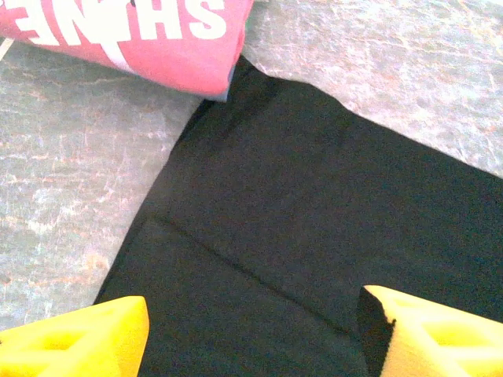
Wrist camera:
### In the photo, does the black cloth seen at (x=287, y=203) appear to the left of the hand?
no

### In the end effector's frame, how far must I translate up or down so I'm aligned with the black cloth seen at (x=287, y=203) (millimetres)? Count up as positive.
-65

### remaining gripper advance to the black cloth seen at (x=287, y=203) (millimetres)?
183

